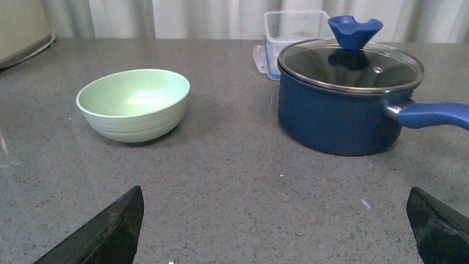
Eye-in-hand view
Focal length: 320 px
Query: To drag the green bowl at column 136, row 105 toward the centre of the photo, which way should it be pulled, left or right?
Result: right
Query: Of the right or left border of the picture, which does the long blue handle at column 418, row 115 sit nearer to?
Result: right
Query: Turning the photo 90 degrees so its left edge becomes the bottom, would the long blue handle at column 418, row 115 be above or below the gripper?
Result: above
